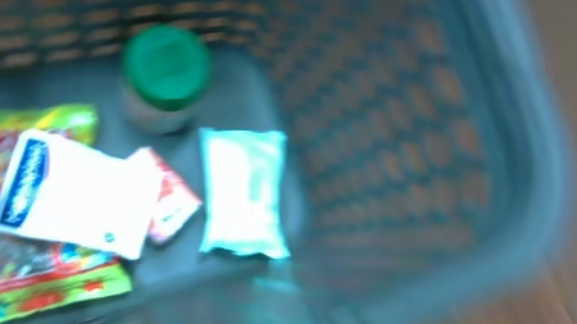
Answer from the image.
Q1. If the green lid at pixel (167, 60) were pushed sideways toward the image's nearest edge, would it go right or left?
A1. left

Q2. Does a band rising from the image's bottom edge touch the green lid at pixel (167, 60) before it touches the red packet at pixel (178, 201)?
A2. no

